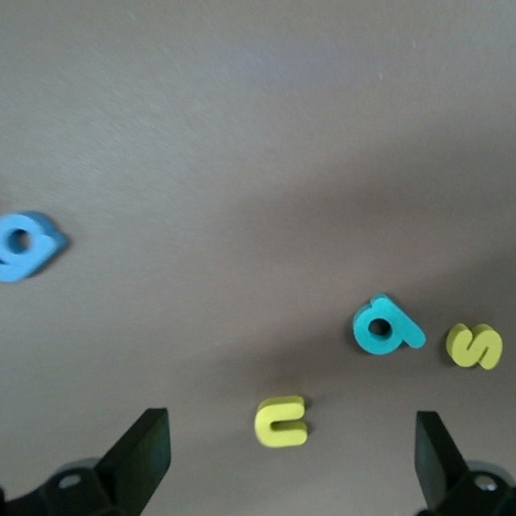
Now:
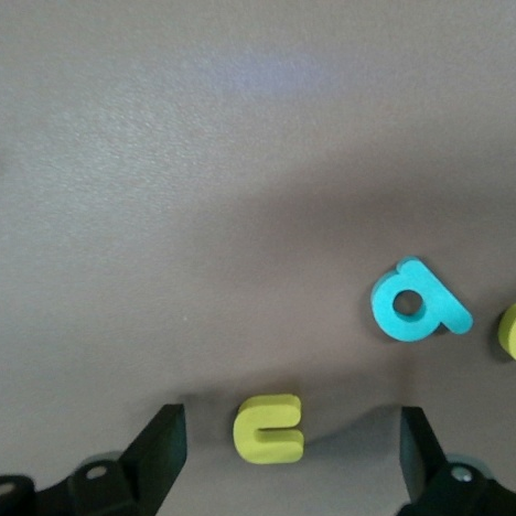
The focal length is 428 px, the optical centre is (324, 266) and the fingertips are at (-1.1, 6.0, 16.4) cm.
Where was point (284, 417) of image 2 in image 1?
[292, 412]
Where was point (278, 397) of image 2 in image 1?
[287, 398]
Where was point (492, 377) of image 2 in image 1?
[440, 378]
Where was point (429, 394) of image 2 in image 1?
[396, 391]
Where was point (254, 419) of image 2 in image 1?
[270, 414]
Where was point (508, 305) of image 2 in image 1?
[452, 326]
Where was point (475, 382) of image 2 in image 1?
[430, 381]
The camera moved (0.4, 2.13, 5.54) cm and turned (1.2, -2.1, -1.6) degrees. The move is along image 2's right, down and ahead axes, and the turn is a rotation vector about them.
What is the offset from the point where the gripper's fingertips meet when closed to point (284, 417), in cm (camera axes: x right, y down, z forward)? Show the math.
In image 1: (292, 412)
Lens distortion: small
Without the rotation = (292, 412) rotated by (-1.2, 2.1, 1.6) degrees = (303, 421)
Parallax in x = 303 - 284 = 19 px
Pixels from centre = 303 - 324 = -21 px
Depth = (focal length · move right - pixels from centre · move ahead) / parallax = (428 · 0.4 - (-21) · 5.54) / 19 = (171.2 - (-116.34)) / 19 = 287.54 / 19 = 15.1 cm
Right of the camera = (x - centre x) · depth / focal length = (284 - 324) · 15.1 / 428 = -1.4 cm
Down from the camera = (y - centre y) · depth / focal length = (417 - 266) · 15.1 / 428 = 5.3 cm
From the fingertips = (right, down, depth) - fingertips = (-1.4, 5.3, 15.1) - (-1.1, 6.0, 16.4) = (-0.3, -0.7, -1.3) cm
Between the fingers? yes
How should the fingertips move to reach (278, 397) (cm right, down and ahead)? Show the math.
In image 1: (287, 398)
Lens distortion: small
Without the rotation = (287, 398) rotated by (-1.2, 2.1, 1.6) degrees = (299, 407)
Parallax in x = 299 - 278 = 21 px
Pixels from centre = 299 - 324 = -25 px
Depth = (focal length · move right - pixels from centre · move ahead) / parallax = (428 · 0.4 - (-25) · 5.54) / 21 = (171.2 - (-138.5)) / 21 = 309.7 / 21 = 14.7 cm
Right of the camera = (x - centre x) · depth / focal length = (278 - 324) · 14.7 / 428 = -1.6 cm
Down from the camera = (y - centre y) · depth / focal length = (397 - 266) · 14.7 / 428 = 4.5 cm
From the fingertips = (right, down, depth) - fingertips = (-1.6, 4.5, 14.7) - (-1.1, 6.0, 16.4) = (-0.5, -1.5, -1.7) cm
Between the fingers? maybe
